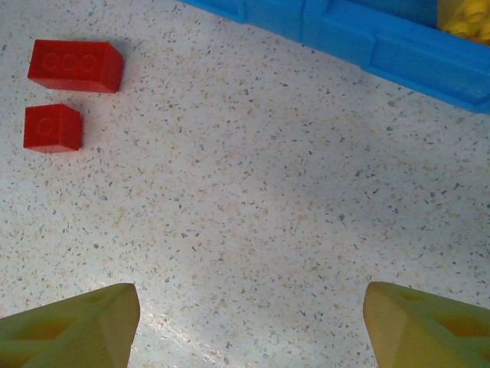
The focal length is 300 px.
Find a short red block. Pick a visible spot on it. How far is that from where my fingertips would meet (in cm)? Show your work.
Where the fingertips would meet: pixel (250, 298), depth ≈ 9.3 cm
Short red block: pixel (72, 65), depth ≈ 22.1 cm
Forward = object depth - fingertip depth = 22.1 - 9.3 = 12.8 cm
Right of the fingertips ≈ -13.1 cm
Down from the fingertips ≈ -12.5 cm
Straight-line distance = sqrt(forward^2 + right^2 + down^2) = sqrt(12.8^2 + (-13.1)^2 + (-12.5)^2) = 22.2 cm
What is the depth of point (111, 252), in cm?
22.4
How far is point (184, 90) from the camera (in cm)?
22.8
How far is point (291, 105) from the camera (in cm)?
21.3
